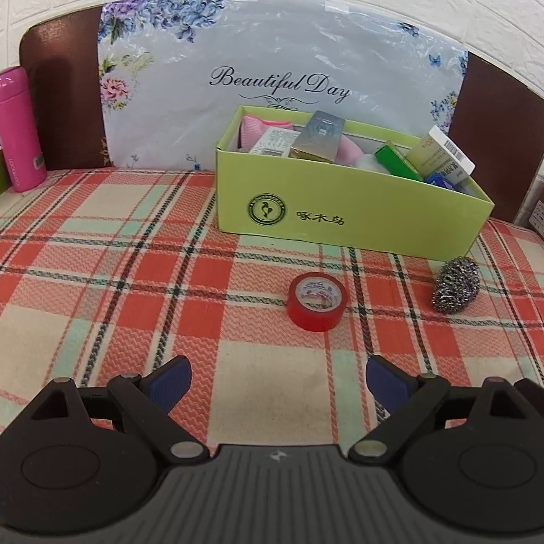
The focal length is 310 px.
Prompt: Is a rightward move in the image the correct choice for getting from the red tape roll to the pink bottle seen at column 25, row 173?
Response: no

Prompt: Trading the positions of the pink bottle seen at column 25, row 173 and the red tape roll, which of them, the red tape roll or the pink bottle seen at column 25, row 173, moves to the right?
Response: the pink bottle

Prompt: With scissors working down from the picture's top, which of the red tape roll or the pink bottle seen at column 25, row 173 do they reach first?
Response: the pink bottle

